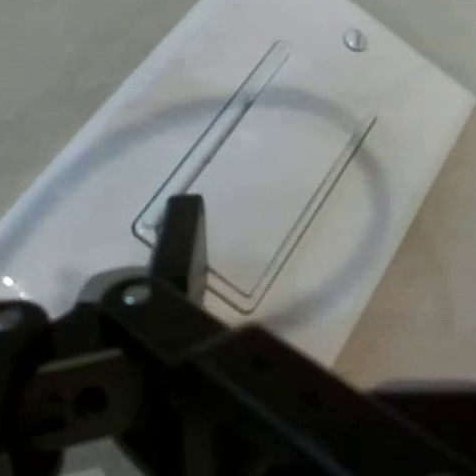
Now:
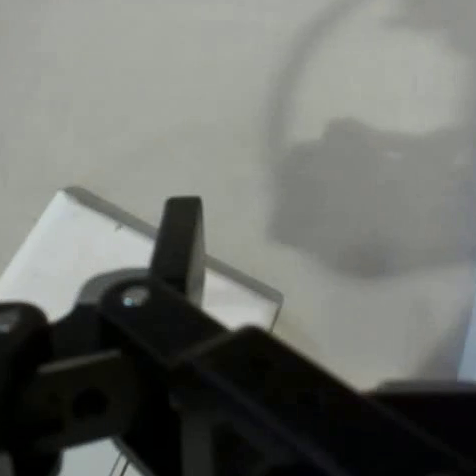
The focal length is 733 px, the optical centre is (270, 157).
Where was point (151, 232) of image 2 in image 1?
out of view
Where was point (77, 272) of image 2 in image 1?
[272, 16]
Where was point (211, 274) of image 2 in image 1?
[408, 54]
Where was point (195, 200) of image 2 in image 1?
moved
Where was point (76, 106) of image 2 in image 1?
out of view
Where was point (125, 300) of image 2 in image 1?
on the gripper
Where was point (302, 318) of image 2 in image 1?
out of view
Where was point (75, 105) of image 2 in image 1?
out of view
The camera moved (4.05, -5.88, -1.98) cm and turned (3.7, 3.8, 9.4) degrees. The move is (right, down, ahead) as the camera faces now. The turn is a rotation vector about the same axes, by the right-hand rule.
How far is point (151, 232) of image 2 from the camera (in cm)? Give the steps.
Match in image 1: out of view, so can't triangulate
Estimated depth ~ 23.8 cm
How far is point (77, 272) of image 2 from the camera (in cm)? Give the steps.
Match in image 1: (272, 16)
Lens distortion: small
Without the rotation = (272, 16) rotated by (-3.7, -3.8, -9.4) degrees = (205, 70)
Parallax in y = 70 - 272 = -202 px
Pixels from centre = 70 - 157 = -87 px
Depth = (focal length * move down - pixels from centre * move ahead) / parallax = (733 * (-5.88) - (-87) * (-1.98)) / (-202) = (-4310.04 - 172.26) / (-202) = -4482.3 / (-202) = 22.2 cm
